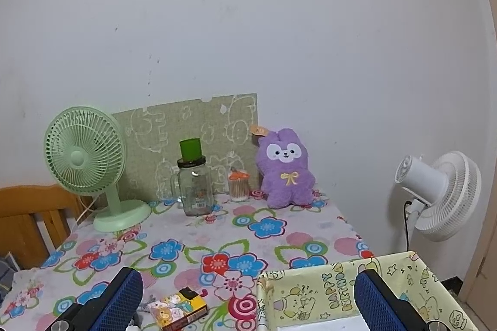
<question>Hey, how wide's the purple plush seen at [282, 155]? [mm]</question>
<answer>120 mm.</answer>
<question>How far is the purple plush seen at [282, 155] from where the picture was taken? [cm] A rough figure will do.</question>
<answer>67 cm.</answer>
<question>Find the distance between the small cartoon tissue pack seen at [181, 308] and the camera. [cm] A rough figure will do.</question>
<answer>33 cm.</answer>
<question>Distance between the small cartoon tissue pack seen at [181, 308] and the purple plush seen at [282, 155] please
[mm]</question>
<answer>461 mm.</answer>
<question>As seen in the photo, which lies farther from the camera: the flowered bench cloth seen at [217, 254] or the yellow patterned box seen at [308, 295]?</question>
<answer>The flowered bench cloth.</answer>
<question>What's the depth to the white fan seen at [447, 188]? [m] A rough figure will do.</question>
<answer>0.61 m.</answer>
